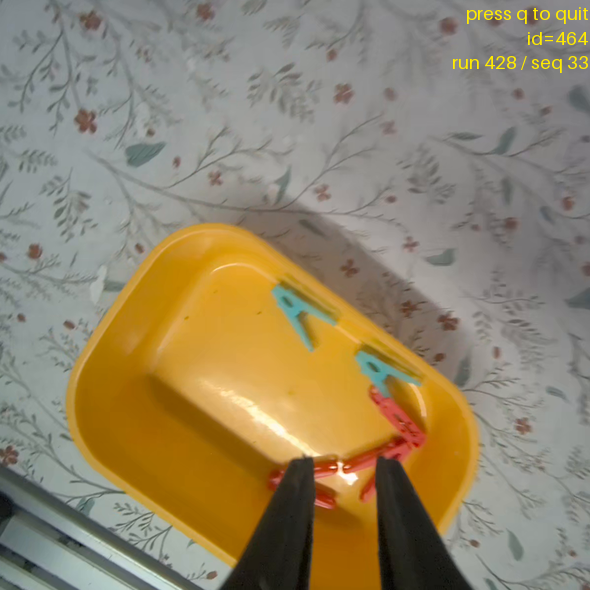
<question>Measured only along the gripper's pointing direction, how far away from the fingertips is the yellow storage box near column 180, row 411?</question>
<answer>134 millimeters</answer>
